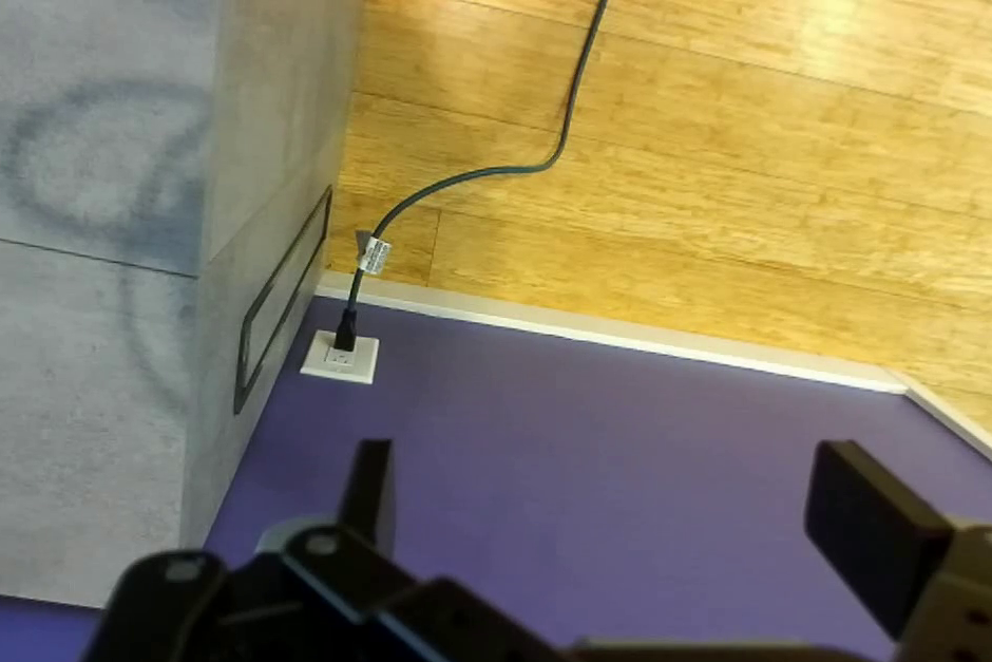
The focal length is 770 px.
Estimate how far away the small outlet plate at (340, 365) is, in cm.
87.2
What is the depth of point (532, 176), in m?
1.104
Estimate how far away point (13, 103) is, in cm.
34.4
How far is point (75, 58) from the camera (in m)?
0.338
